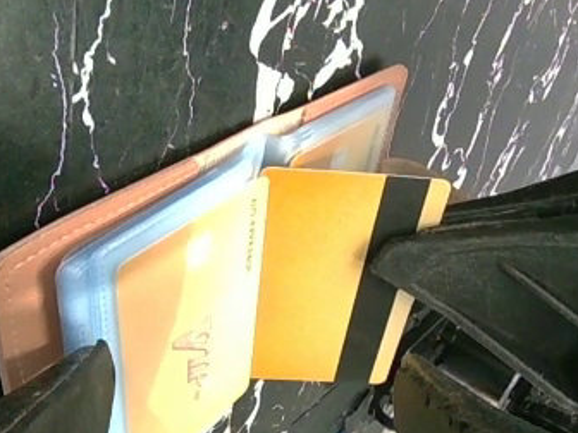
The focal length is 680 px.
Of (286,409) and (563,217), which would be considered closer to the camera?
(563,217)

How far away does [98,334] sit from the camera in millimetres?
145

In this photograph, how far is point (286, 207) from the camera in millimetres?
190

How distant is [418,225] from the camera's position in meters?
0.200

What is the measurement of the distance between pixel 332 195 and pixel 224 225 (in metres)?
0.035

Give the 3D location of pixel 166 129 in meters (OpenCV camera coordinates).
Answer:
(-0.028, -0.019, 0.154)

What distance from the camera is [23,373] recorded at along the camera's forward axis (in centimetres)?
13.9

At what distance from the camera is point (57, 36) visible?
0.119 meters

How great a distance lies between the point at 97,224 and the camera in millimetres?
142

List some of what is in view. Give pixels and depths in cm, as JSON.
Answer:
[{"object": "held card", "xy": [305, 287], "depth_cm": 20.7}]

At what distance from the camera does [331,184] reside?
0.188 meters

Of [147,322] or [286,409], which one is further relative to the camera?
[286,409]

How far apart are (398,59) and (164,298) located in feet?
0.415

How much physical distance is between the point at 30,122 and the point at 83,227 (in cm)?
2.6

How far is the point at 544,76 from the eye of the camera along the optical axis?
0.416m

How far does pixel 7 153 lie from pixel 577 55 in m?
0.429

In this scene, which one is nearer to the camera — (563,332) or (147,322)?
(147,322)

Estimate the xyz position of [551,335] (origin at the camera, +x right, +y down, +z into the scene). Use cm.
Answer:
(7.8, 3.6, 20.2)
